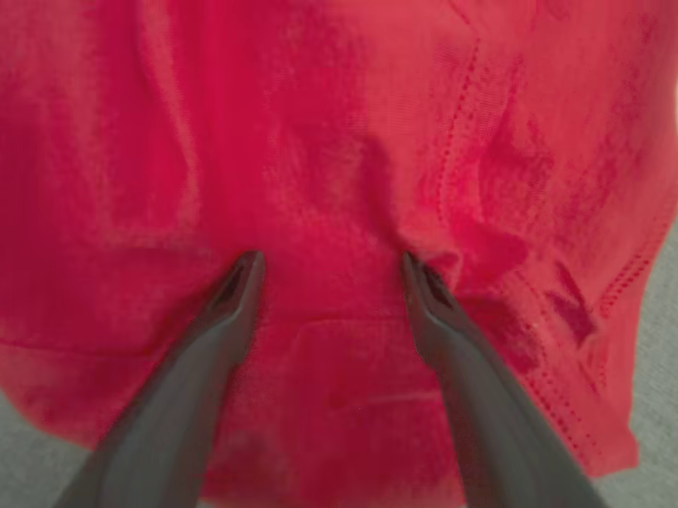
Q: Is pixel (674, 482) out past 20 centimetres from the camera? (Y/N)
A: N
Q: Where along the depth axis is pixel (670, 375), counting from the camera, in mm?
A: roughly 106 millimetres
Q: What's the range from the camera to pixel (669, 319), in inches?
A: roughly 4.2 inches
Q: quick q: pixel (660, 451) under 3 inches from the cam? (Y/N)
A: N
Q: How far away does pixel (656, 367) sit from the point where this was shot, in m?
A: roughly 0.105 metres
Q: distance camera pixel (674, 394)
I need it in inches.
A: roughly 4.1 inches
